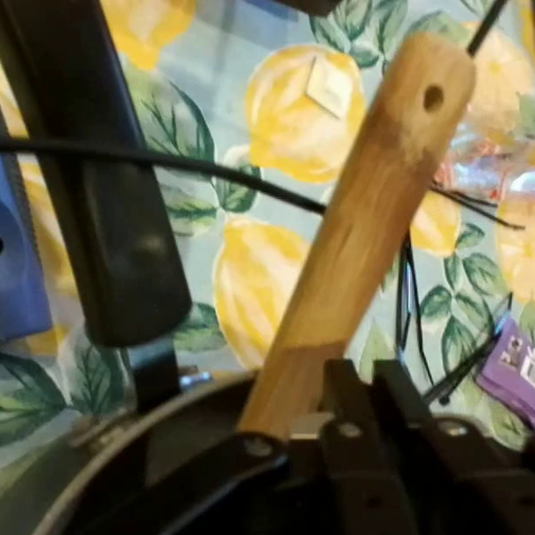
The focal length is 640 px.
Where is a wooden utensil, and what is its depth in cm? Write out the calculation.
Pixel: (355, 233)
Edges: (321, 223), (394, 257)
Span in pixels = √((394 - 321)² + (257 - 223)²) = 81 px
Actual span ≈ 2.2 cm
Depth = focal length · actual span / span in pixels = 640 · 2.2 / 81 = 17.4 cm
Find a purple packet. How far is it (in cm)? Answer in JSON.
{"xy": [525, 376], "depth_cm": 36.7}
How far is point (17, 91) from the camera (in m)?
0.142
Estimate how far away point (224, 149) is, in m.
0.291
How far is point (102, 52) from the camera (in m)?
0.145
